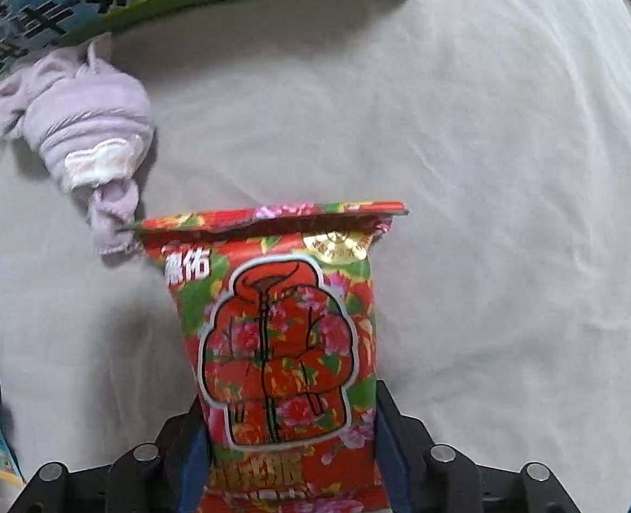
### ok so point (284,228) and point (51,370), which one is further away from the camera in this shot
point (51,370)

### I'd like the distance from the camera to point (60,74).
~3.4 inches

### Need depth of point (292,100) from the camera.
~4.5 inches

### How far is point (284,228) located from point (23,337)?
~5.7 inches

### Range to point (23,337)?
~4.5 inches

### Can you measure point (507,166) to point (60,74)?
~6.9 inches

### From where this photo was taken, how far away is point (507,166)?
~4.4 inches

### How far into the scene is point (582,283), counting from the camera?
~4.3 inches

